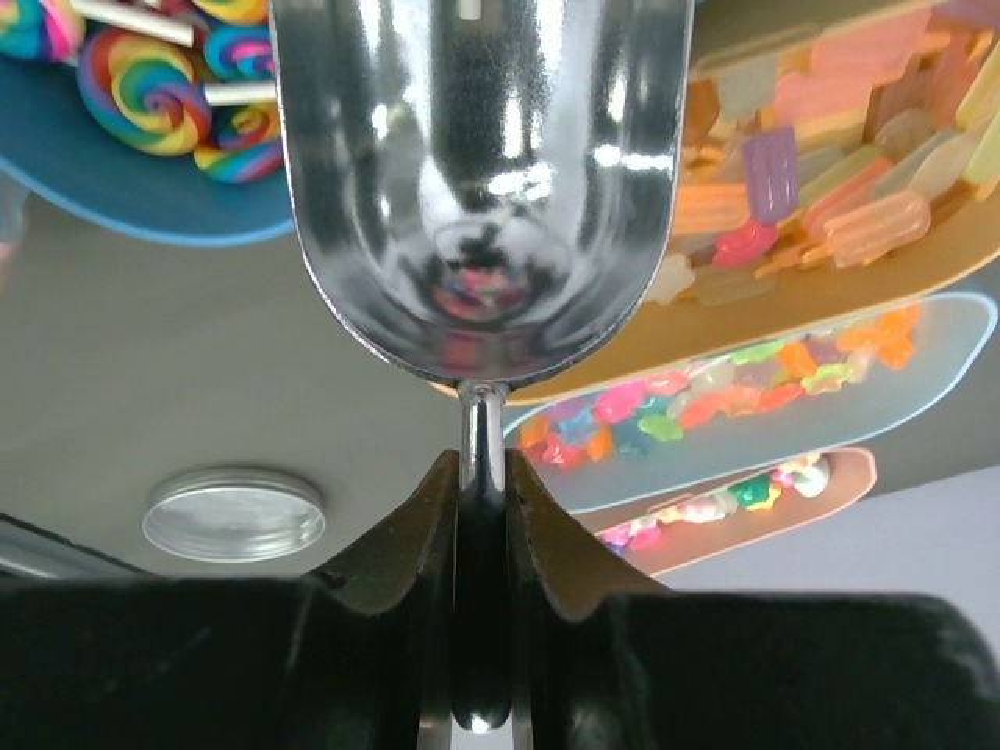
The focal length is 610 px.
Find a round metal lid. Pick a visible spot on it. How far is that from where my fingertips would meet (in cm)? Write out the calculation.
Where the fingertips would meet: at (484, 463), depth ≈ 14.9 cm
Round metal lid: at (235, 516), depth ≈ 32.2 cm
Ahead = object depth - fingertip depth = 32.2 - 14.9 = 17.3 cm
Right of the fingertips ≈ -13.6 cm
Down from the fingertips ≈ 5.2 cm
Total distance = sqrt(ahead^2 + right^2 + down^2) = sqrt(17.3^2 + (-13.6)^2 + 5.2^2) = 22.6 cm
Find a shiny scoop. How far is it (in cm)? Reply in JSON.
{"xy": [477, 172], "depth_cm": 10.3}
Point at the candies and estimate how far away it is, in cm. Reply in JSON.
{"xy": [813, 172], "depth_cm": 18.1}
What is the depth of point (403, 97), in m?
0.100
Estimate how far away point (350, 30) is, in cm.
9.7
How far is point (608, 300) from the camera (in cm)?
10.8
